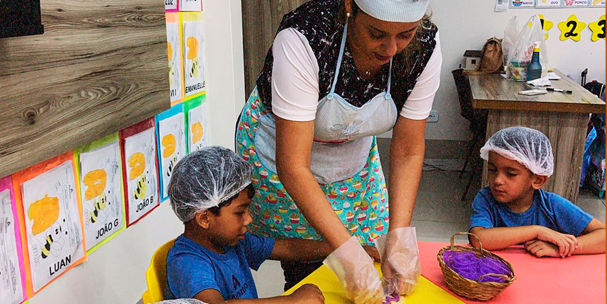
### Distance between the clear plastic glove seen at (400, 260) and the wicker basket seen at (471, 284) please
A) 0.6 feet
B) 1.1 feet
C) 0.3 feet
A

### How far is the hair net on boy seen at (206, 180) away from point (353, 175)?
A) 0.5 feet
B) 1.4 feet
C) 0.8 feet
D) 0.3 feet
B

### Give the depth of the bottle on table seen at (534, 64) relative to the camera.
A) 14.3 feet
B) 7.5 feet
A

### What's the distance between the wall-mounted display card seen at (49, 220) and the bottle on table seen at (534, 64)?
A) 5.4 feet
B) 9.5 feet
B

